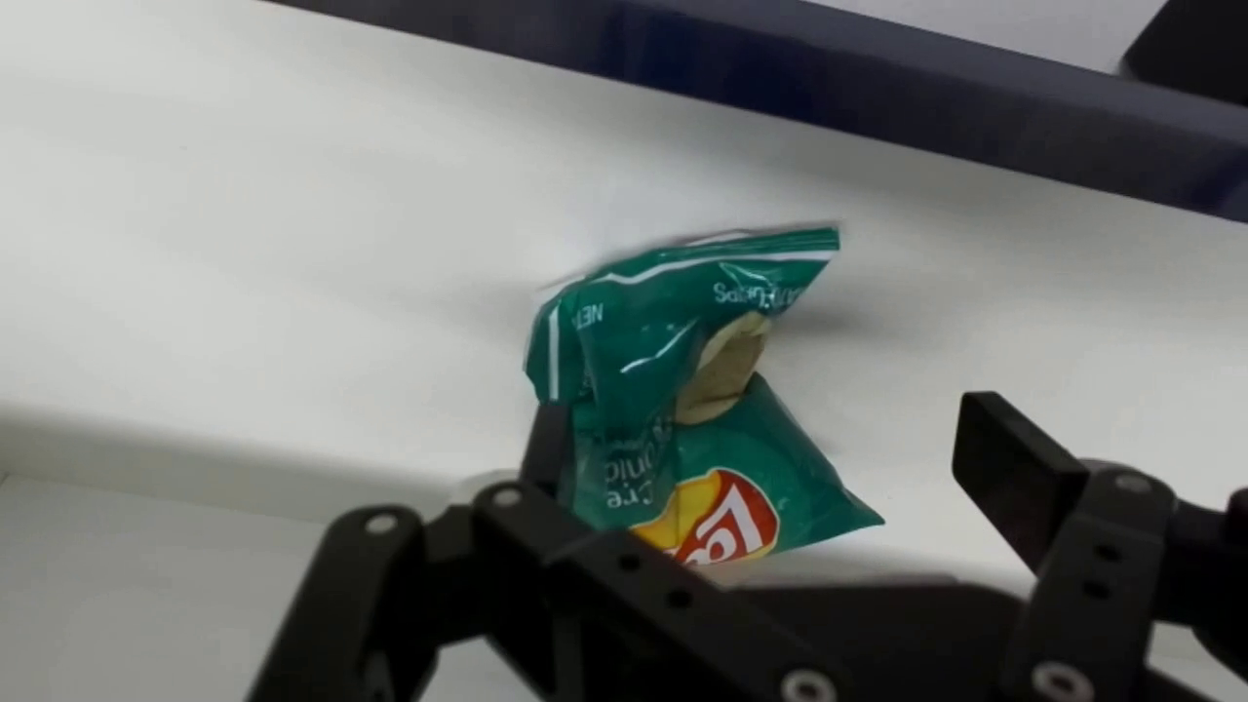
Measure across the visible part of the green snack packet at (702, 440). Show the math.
Physical span ~ 9.6 cm
Opposite edges: (673, 246), (721, 560)
Span in the image = sqrt((721 - 673)**2 + (560 - 246)**2) = 318 px
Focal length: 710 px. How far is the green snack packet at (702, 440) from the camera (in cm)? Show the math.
Depth = focal length * physical span / span in the image = 710 * 9.6 / 318 = 21.4 cm
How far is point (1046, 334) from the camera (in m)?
0.240
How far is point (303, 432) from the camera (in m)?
0.331
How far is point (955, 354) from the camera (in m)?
0.250
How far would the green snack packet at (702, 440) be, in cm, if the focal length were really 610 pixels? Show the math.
Depth = focal length * physical span / span in the image = 610 * 9.6 / 318 = 18.4 cm
